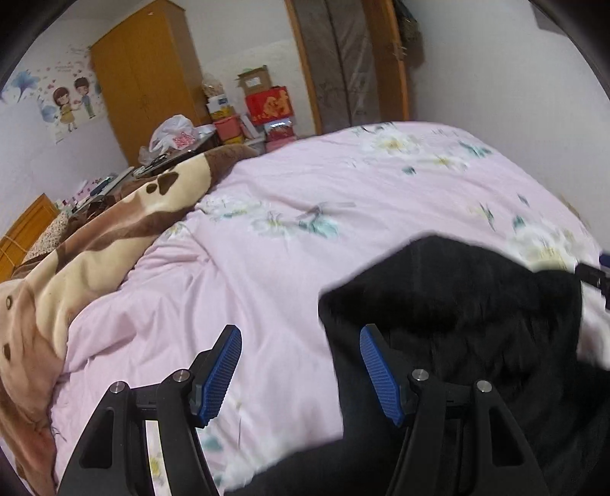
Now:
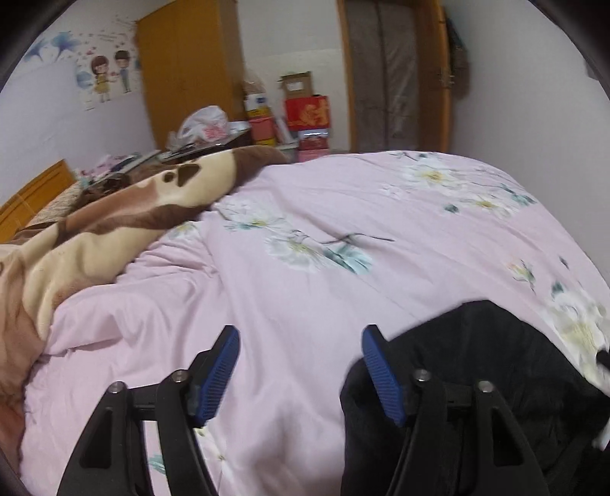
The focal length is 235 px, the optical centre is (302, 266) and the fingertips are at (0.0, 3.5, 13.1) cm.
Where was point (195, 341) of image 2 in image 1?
[202, 316]
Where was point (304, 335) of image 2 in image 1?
[290, 290]
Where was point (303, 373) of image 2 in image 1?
[294, 318]
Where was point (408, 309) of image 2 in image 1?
[372, 254]
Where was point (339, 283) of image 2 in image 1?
[312, 244]
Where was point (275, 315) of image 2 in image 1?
[265, 279]
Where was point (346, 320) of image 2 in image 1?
[322, 271]
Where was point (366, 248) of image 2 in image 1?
[332, 215]
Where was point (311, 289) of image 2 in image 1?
[290, 253]
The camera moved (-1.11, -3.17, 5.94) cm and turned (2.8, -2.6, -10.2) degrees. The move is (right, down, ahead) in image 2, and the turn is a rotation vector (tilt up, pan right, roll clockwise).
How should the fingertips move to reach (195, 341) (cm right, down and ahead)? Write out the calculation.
Match in image 1: (202, 316)
Lens distortion: too large to triangulate
Depth ≈ 26.1 cm
Right of the camera ≈ -13.5 cm
Down from the camera ≈ 9.3 cm
Offset = (right, down, depth) − fingertips = (-13.5, 9.3, 26.1) − (0.0, 3.5, 13.1) = (-13.5, 5.8, 13.0) cm
Between the fingers? no
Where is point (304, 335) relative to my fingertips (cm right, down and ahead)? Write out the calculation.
Match in image 1: (290, 290)
Lens distortion: too large to triangulate
Depth ≈ 25.0 cm
Right of the camera ≈ 0.2 cm
Down from the camera ≈ 7.6 cm
Offset = (right, down, depth) − fingertips = (0.2, 7.6, 25.0) − (0.0, 3.5, 13.1) = (0.2, 4.1, 11.9) cm
Between the fingers? no
